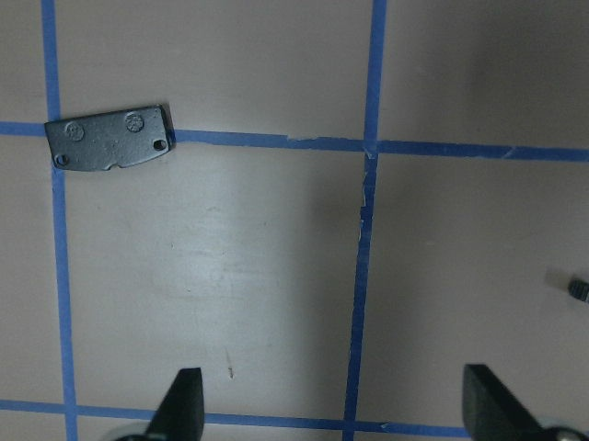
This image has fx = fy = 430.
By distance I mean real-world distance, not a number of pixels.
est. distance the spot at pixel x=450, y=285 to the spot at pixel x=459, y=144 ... 111 millimeters.
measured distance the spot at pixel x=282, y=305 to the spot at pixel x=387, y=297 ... 85 millimeters.
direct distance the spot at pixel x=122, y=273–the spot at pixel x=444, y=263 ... 259 millimeters.
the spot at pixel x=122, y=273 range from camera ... 346 millimeters.
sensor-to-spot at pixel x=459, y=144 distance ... 320 millimeters.
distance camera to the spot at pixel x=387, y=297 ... 345 millimeters.
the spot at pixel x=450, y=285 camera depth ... 342 millimeters.
